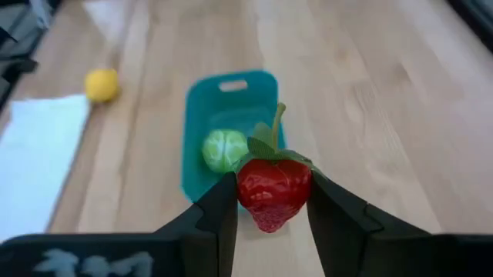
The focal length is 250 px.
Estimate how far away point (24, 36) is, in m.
0.45
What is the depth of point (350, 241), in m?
0.07
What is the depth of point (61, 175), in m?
0.29
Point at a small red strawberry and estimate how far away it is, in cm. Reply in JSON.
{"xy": [274, 173], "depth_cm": 9.0}
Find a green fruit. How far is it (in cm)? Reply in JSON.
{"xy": [225, 148], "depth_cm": 24.7}
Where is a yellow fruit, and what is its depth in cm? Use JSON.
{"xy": [102, 78], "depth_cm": 32.6}
